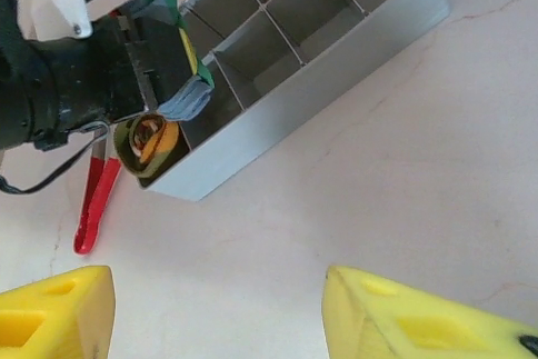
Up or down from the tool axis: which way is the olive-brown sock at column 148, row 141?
down
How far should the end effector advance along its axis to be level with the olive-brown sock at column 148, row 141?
27.3 cm
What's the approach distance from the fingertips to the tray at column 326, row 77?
27.9 cm
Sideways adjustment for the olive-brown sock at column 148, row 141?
6.1 cm to the left
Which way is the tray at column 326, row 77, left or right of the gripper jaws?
right
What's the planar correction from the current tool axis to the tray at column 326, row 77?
9.1 cm to the right; 5.1 cm down
